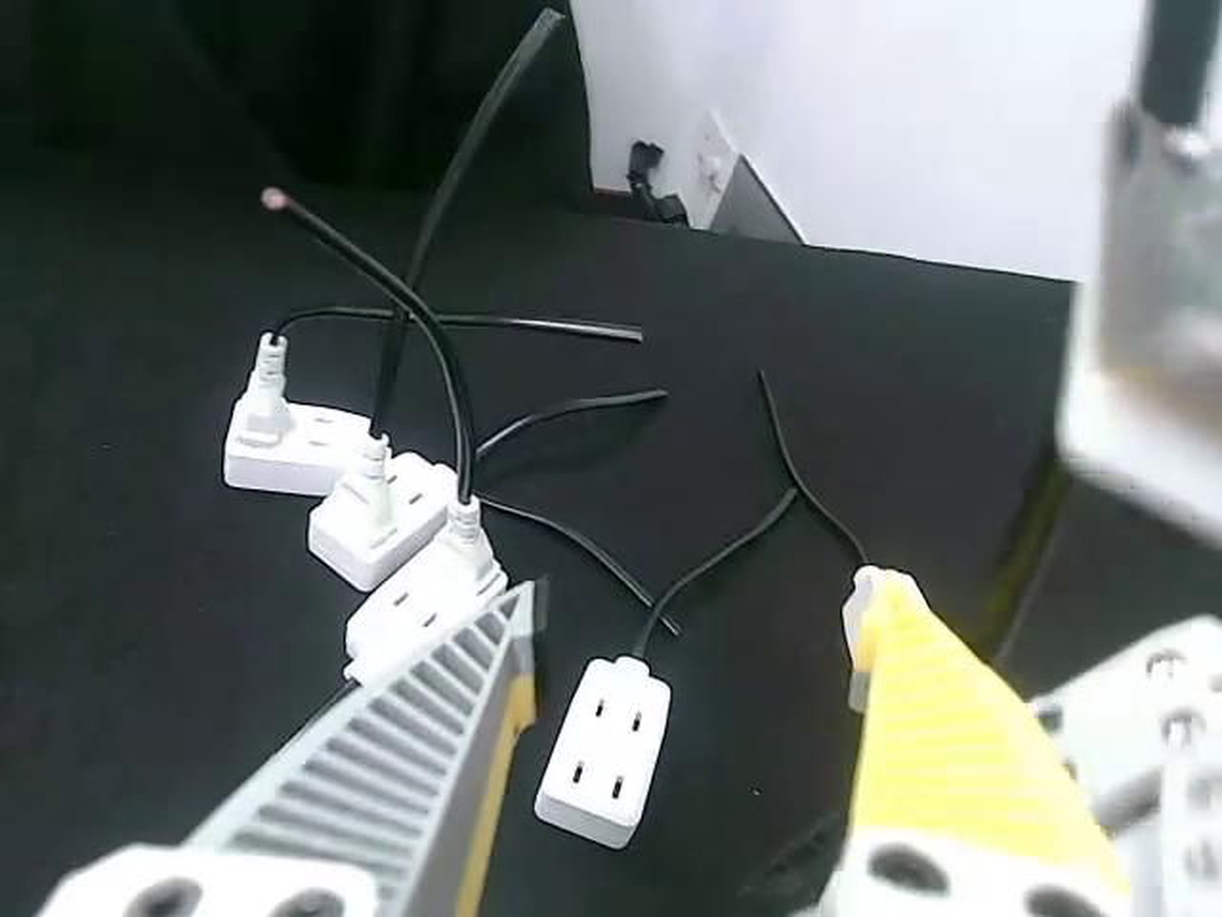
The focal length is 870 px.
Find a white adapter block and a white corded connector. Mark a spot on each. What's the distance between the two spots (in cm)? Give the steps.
White adapter block: at (608, 744), depth ≈ 25.4 cm
White corded connector: at (287, 447), depth ≈ 30.0 cm
Gap across the image ≈ 14.0 cm
Depth gap = 30.0 − 25.4 = 4.6 cm
Total distance = √(gap across the image² + depth gap²) = √(14.0² + 4.6²) = 14.7 cm
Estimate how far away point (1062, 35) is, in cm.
84.0
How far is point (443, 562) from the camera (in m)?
0.274
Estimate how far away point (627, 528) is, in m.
0.337
